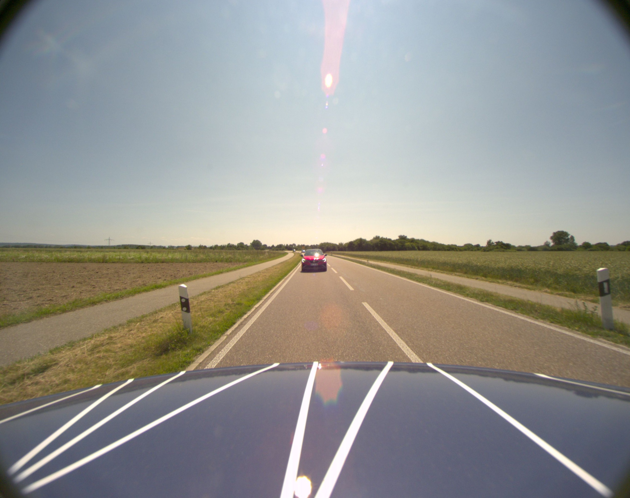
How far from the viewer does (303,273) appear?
15151mm

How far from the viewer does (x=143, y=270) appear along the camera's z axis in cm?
2253

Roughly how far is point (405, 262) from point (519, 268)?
14912mm

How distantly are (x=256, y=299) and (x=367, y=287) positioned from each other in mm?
4538

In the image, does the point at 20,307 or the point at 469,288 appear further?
the point at 469,288

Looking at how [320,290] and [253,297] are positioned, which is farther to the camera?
[320,290]

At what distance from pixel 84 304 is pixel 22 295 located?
6.21 meters

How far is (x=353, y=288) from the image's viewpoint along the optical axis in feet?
30.2

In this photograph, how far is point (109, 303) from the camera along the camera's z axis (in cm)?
823

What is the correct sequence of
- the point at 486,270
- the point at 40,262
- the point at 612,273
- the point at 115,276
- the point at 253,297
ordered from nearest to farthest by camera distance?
the point at 253,297
the point at 612,273
the point at 486,270
the point at 115,276
the point at 40,262

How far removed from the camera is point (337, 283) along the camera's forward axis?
10.7 metres

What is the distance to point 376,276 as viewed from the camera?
41.3ft

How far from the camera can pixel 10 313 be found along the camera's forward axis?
25.2ft

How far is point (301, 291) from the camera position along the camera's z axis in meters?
8.98

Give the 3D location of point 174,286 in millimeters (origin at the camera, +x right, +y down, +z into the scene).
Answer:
(-7753, 1914, 12083)

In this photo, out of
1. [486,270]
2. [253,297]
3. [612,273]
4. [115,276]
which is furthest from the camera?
[115,276]

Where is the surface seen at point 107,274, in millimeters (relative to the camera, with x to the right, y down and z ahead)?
(-16471, 1856, 17490)

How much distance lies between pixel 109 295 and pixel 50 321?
4.57 meters

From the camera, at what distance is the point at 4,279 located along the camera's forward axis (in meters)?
15.7

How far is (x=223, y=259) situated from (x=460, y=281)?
3222 cm

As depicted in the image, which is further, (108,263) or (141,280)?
(108,263)

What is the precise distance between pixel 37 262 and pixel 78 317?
1460 inches

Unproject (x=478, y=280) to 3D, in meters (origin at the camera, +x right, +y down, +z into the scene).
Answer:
(10.42, 1.87, 14.23)
